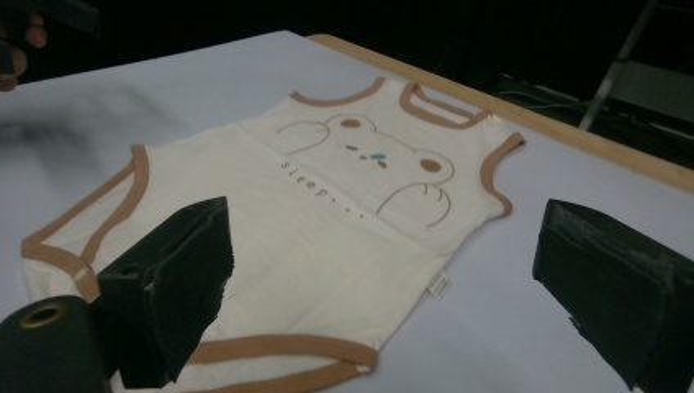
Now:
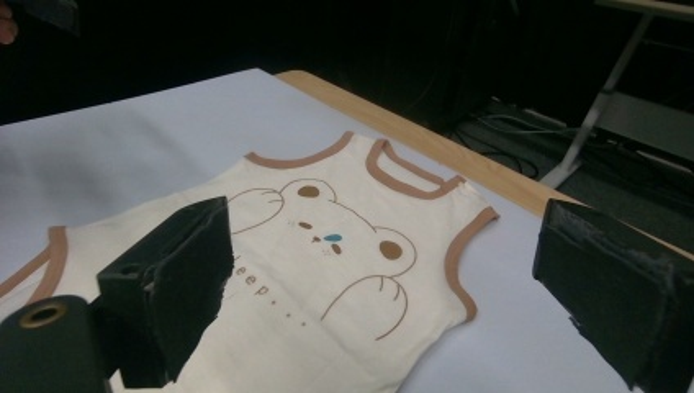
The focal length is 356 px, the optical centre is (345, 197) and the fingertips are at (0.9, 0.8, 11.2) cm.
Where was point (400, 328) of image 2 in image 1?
[446, 219]
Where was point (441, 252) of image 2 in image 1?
[476, 167]
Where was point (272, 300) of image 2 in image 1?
[332, 199]
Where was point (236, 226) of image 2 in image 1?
[290, 148]
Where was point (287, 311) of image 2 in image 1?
[346, 207]
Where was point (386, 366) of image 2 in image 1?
[438, 243]
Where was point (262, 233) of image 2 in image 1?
[314, 153]
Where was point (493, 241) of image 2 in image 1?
[522, 160]
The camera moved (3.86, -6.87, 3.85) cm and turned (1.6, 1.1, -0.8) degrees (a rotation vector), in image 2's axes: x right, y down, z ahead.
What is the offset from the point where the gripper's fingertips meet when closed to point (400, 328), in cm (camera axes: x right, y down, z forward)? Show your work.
Match in image 1: (446, 219)
Lens distortion: small
Corrected for the turn = (446, 219) rotated by (-1.6, -1.1, 0.8) degrees = (438, 230)
Disparity in y = 230 - 328 = -98 px
Pixels from centre = 230 - 197 = 33 px
Depth = (focal length * move down - pixels from centre * move ahead) / disparity = (356 * (-6.87) - 33 * 3.85) / (-98) = (-2445.72 - 127.05) / (-98) = -2572.77 / (-98) = 26.3 cm
Right of the camera = (x - centre x) * depth / focal length = (400 - 345) * 26.3 / 356 = 4.1 cm
Down from the camera = (y - centre y) * depth / focal length = (328 - 197) * 26.3 / 356 = 9.7 cm
From the fingertips = (right, down, depth) - fingertips = (4.1, 9.7, 26.3) - (0.9, 0.8, 11.2) = (3.2, 8.9, 15.1) cm
Would the fingertips close on that exact spot? no
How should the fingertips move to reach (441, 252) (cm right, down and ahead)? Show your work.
Match in image 1: (476, 167)
Lens distortion: small
Corrected for the turn = (476, 167) rotated by (-1.6, -1.1, 0.8) degrees = (468, 179)
Disparity in y = 179 - 252 = -73 px
Pixels from centre = 179 - 197 = -18 px
Depth = (focal length * move down - pixels from centre * move ahead) / disparity = (356 * (-6.87) - (-18) * 3.85) / (-73) = (-2445.72 - (-69.3)) / (-73) = -2376.42 / (-73) = 32.6 cm
Right of the camera = (x - centre x) * depth / focal length = (441 - 345) * 32.6 / 356 = 8.8 cm
Down from the camera = (y - centre y) * depth / focal length = (252 - 197) * 32.6 / 356 = 5.0 cm
From the fingertips = (right, down, depth) - fingertips = (8.8, 5.0, 32.6) - (0.9, 0.8, 11.2) = (7.9, 4.2, 21.4) cm
Would the fingertips close on that exact spot? no
